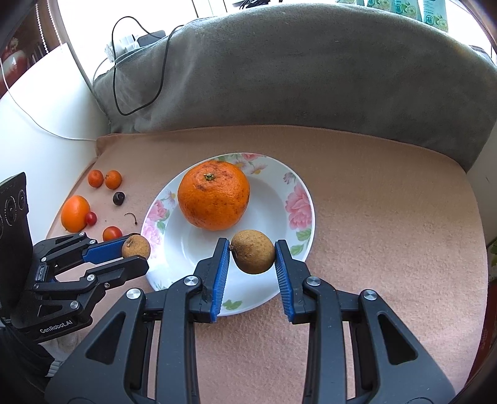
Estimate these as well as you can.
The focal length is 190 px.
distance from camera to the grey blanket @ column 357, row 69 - 6.0 inches
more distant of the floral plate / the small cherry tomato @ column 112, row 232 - the small cherry tomato
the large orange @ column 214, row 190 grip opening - 2.7 inches
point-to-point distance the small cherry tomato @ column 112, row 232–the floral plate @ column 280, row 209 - 8.8 inches
